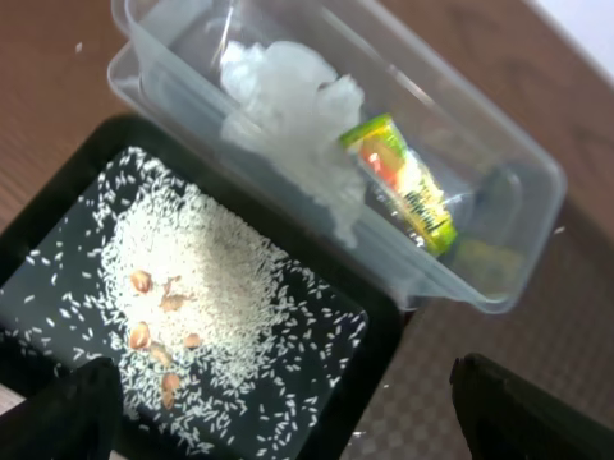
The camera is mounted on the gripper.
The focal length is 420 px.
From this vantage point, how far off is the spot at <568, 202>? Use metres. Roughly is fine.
0.47 m
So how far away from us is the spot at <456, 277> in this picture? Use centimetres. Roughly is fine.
28 cm
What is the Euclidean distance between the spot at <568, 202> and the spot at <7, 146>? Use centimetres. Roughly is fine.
53 cm
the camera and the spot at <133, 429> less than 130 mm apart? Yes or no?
no
